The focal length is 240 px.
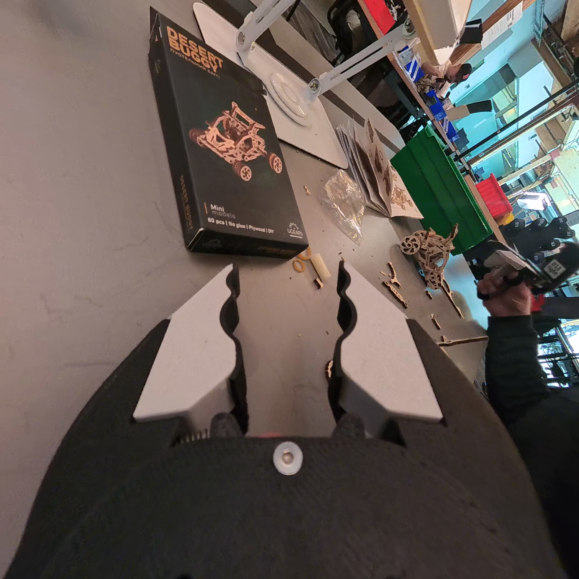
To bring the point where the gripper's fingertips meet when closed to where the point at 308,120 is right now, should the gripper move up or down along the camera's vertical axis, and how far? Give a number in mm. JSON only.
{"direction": "up", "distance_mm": 220}

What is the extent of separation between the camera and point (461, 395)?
2.56 inches

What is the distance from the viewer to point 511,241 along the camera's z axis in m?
1.621

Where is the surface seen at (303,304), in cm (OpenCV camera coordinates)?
(1.1, 1.2, 20.3)

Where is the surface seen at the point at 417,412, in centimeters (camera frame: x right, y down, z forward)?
(3.2, 3.1, 6.1)

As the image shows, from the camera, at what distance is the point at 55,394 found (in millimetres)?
92

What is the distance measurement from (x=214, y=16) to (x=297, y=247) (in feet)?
1.013

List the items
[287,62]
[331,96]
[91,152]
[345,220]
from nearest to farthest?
[91,152] < [345,220] < [287,62] < [331,96]

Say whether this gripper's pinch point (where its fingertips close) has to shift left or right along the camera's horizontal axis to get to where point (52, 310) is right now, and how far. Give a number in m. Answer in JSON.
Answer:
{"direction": "left", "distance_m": 0.098}

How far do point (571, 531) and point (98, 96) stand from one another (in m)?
0.533

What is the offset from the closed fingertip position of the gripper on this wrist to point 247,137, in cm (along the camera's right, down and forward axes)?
(-3.3, -10.6, 4.1)

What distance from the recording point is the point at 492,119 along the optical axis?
496.2 centimetres

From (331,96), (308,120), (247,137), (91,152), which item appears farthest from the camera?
(331,96)

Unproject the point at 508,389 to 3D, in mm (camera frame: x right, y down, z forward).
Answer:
(427, 195, 473)

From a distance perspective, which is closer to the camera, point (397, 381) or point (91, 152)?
point (397, 381)

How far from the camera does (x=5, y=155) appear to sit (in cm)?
10.9

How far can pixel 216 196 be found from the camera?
15.0 centimetres

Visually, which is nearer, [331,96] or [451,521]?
[451,521]

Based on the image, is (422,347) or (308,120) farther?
(308,120)

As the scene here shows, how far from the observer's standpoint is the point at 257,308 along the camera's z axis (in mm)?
169

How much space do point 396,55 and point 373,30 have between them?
28.6cm

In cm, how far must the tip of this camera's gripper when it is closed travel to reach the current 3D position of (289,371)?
7.4

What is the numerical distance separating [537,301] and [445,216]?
2.016 meters

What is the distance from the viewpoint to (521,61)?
4792 mm

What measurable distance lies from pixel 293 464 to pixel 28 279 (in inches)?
4.89

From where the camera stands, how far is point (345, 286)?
114 millimetres
